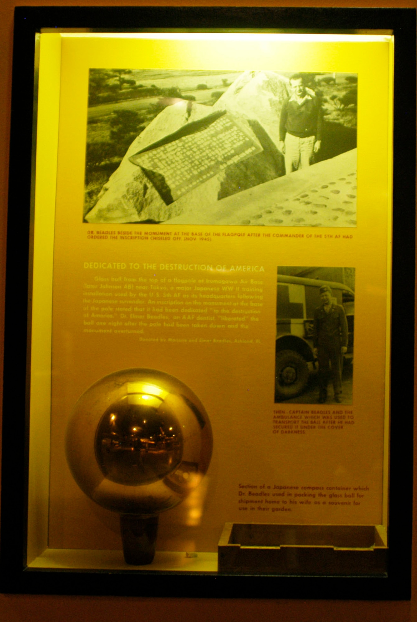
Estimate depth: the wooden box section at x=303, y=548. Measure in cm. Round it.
About 120 centimeters from the camera.

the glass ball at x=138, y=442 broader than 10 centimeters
Yep.

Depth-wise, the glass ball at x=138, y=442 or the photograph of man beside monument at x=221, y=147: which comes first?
The glass ball is nearer.

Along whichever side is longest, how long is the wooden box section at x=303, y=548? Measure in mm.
300 millimeters end to end.

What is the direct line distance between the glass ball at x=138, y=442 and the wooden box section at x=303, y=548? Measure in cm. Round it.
I'd say 36 centimeters.

